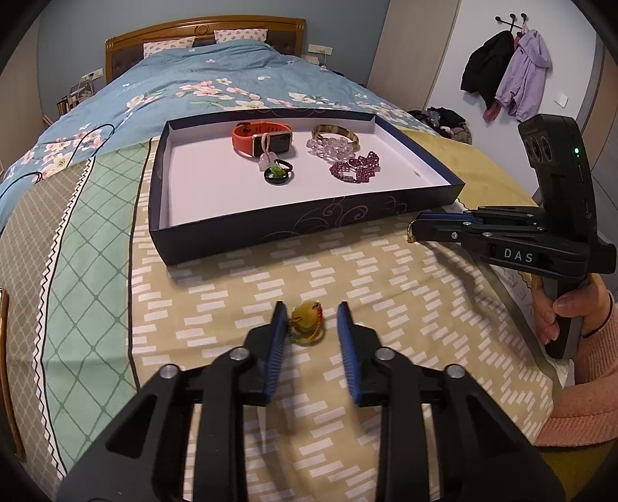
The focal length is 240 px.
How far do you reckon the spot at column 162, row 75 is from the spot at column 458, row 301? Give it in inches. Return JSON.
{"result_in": 49.1}

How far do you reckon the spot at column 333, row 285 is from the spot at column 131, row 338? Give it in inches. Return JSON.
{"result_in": 5.1}

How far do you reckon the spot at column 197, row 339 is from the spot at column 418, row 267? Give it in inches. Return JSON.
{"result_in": 6.4}

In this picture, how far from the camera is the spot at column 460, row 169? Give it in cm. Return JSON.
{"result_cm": 33.3}

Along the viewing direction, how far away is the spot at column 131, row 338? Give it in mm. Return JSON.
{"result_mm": 98}

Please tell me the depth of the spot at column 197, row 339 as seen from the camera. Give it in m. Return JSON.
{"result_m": 0.110}

